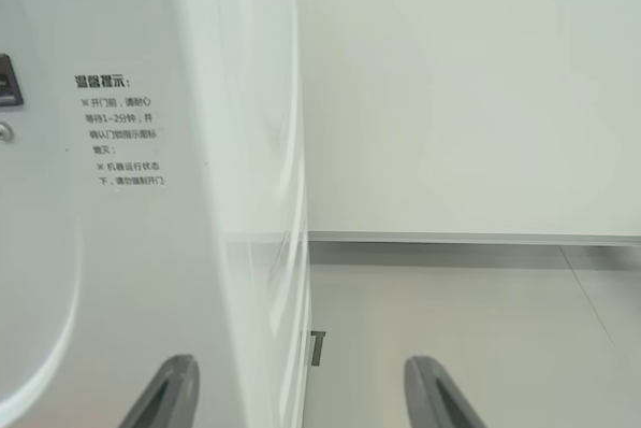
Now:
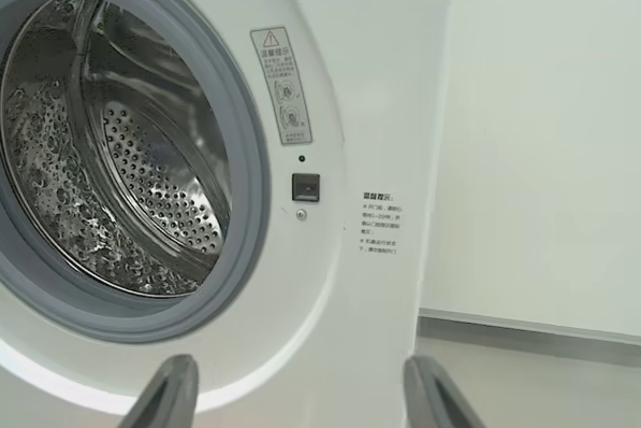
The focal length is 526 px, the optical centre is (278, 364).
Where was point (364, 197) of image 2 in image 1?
[79, 85]
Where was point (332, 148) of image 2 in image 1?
[8, 2]
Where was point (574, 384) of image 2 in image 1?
[492, 298]
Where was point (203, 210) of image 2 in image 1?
hidden
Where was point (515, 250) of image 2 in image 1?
[413, 148]
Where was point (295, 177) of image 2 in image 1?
out of view
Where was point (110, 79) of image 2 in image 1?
out of view
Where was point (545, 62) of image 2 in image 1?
out of view
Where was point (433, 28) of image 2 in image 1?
out of view
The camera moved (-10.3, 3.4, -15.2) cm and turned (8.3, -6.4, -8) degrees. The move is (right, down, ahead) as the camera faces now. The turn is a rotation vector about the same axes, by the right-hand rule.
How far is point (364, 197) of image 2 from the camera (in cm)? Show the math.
Same point in image 1: (79, 85)
Lens distortion: small
With the camera's turn undone = (79, 85) rotated by (-8.3, 6.4, 8) degrees = (185, 164)
Parallax in x = 185 - 364 = -179 px
Pixels from centre = 185 - 278 = -93 px
Depth = (focal length × move right - pixels from centre × move ahead) / parallax = (526 × (-10.3) - (-93) × (-15.2)) / (-179) = (-5417.8 - 1413.6) / (-179) = -6831.4 / (-179) = 38.2 cm
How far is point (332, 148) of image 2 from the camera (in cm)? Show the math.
Same point in image 1: (8, 2)
Lens distortion: too large to triangulate
Depth by eye ≈ 38.4 cm
